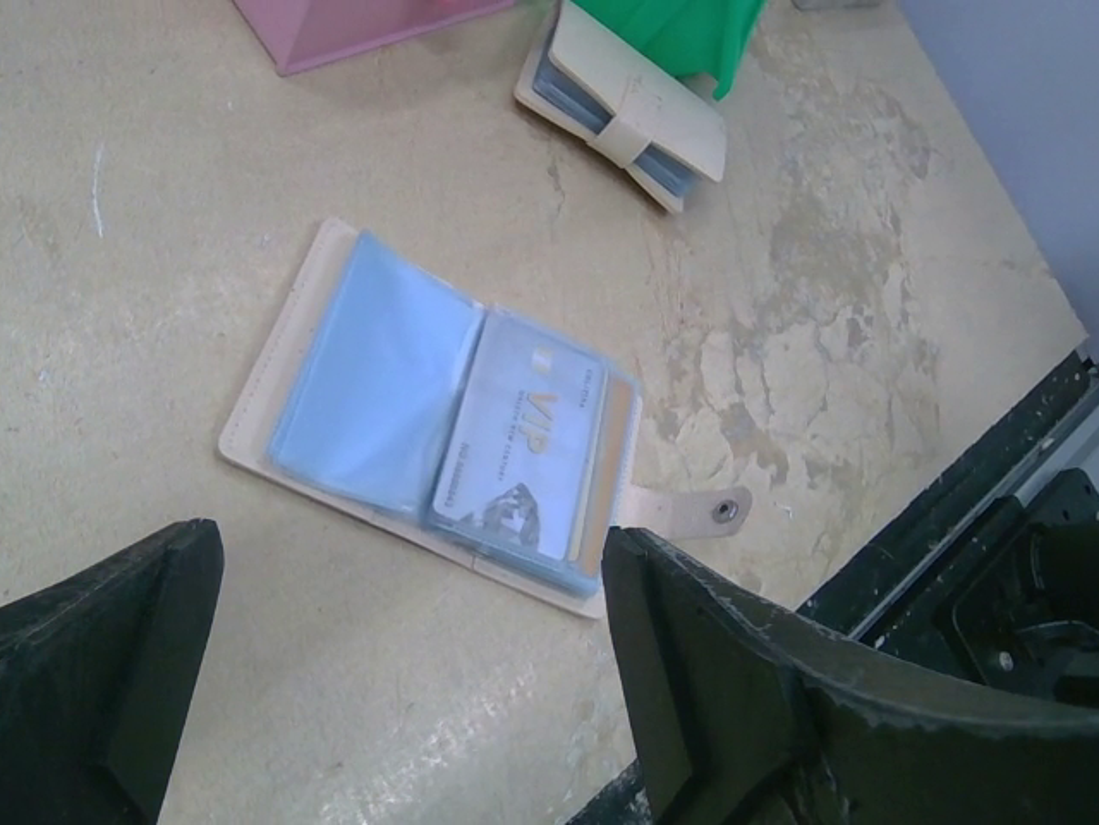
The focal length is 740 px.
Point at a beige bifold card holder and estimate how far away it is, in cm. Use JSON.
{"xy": [430, 413], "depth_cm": 27.4}
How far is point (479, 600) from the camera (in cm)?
27.5
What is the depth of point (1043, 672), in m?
0.391
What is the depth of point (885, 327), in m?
0.447
